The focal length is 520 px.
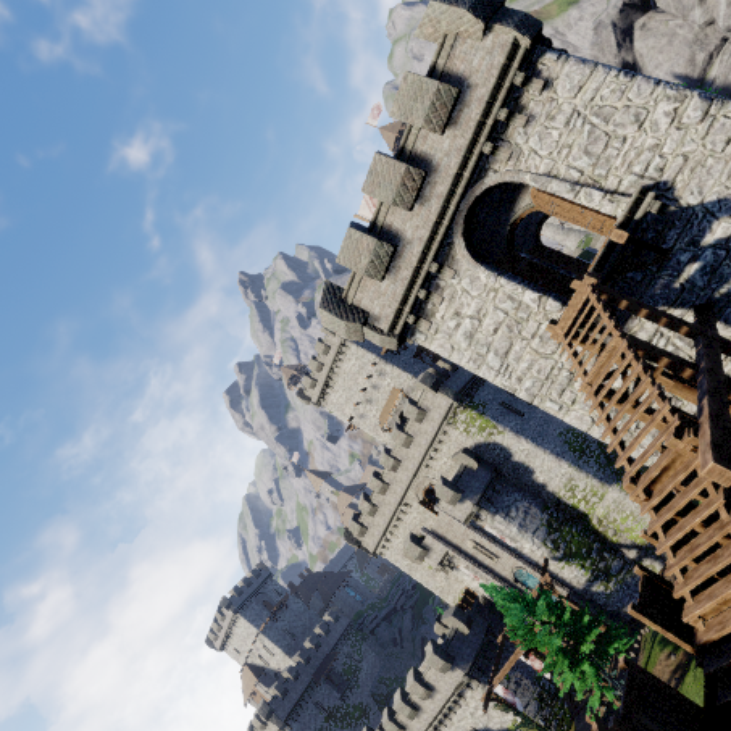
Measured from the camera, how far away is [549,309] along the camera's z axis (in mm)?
16723

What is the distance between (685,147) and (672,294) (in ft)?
13.0

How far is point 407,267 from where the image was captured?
58.9ft

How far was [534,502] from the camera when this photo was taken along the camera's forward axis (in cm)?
4578

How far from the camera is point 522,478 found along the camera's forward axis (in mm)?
46915

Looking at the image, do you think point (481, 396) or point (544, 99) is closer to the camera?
point (544, 99)

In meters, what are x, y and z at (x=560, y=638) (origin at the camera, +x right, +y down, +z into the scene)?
(11.17, 15.63, 31.46)

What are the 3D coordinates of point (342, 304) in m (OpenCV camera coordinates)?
(-0.85, -2.33, 19.17)

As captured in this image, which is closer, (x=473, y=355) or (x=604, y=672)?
(x=473, y=355)

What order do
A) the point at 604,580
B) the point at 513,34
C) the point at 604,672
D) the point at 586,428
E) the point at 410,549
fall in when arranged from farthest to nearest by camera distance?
the point at 410,549 > the point at 604,580 > the point at 604,672 > the point at 586,428 > the point at 513,34

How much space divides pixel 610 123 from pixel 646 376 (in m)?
8.30

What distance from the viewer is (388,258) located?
17.9 meters

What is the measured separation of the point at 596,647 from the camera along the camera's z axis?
3182cm

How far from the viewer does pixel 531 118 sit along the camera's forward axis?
51.7 ft

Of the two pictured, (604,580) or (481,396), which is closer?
(604,580)

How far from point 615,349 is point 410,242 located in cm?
790

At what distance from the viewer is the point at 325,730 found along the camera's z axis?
6835 cm

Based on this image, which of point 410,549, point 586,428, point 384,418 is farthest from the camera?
point 384,418

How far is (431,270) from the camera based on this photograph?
1780 cm

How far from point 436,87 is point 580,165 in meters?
4.84

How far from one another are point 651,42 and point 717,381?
77.6 m

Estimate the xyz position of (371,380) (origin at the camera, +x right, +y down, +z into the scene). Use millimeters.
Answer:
(741, 1599, 62921)

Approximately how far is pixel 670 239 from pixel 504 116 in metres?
5.88
